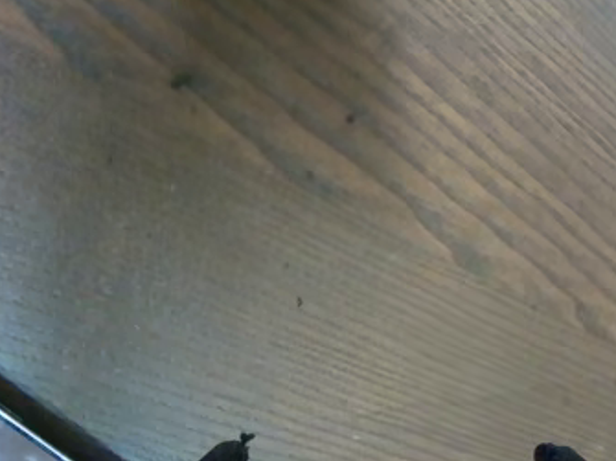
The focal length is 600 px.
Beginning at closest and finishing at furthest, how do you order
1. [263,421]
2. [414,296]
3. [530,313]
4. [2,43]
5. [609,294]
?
[2,43]
[263,421]
[414,296]
[530,313]
[609,294]

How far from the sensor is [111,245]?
0.207 metres

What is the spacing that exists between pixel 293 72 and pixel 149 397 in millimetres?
127

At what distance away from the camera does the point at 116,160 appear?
20.8 centimetres

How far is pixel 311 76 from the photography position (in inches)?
9.18

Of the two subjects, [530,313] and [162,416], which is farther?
[530,313]

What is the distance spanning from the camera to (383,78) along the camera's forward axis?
9.61 inches

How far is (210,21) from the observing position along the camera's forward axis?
0.722ft

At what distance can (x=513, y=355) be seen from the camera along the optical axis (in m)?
0.268

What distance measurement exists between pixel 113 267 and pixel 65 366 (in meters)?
0.034

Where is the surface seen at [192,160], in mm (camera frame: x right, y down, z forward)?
(-38, -24, 217)

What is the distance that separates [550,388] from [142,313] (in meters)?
0.192

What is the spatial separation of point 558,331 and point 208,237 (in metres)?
0.174

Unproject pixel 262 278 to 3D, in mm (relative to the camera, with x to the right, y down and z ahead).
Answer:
(-16, 18, 225)

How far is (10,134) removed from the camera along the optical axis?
0.650 feet

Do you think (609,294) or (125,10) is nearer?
(125,10)

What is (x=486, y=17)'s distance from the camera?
0.264 metres

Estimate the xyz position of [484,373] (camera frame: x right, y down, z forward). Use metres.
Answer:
(0.080, 0.065, 0.261)

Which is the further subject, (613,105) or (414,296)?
(613,105)

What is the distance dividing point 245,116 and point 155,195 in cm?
4.2

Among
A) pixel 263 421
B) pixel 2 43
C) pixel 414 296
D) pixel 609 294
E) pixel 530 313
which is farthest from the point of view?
pixel 609 294

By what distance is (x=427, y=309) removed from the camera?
0.250 meters
